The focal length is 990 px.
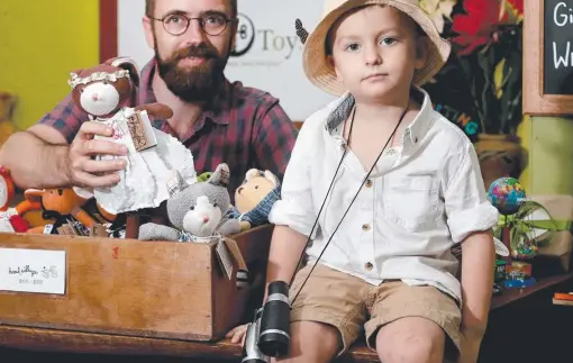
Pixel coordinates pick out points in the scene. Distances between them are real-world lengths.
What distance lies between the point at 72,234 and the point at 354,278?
20.3 inches

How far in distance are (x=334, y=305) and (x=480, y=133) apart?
1.23m

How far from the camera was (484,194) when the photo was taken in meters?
1.60

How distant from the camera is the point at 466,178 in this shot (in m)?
1.58

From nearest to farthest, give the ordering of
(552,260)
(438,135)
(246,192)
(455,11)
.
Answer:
(438,135), (246,192), (552,260), (455,11)

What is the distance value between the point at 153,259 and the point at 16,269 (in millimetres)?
268

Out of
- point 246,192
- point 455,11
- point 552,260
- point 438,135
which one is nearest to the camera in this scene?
point 438,135

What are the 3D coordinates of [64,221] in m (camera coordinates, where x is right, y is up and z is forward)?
(-0.42, -0.08, 1.90)

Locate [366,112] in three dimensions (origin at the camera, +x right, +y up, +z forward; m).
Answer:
(0.13, 0.11, 1.65)

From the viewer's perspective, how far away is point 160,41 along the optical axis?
2.25 meters

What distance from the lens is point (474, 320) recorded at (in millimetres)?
1562

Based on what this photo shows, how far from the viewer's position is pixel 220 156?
7.47ft

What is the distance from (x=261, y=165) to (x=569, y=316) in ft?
2.53

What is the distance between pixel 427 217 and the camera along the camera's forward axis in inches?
62.8

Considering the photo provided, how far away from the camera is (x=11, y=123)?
310 cm

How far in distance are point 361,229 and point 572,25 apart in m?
1.13

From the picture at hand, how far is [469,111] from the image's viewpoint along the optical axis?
8.70ft

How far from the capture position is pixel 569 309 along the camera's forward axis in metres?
2.10

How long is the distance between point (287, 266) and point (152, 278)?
225 mm

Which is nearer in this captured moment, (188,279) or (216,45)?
(188,279)

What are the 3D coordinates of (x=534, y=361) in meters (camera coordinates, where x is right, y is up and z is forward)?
(0.50, -0.36, 1.98)

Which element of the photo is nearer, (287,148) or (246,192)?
(246,192)
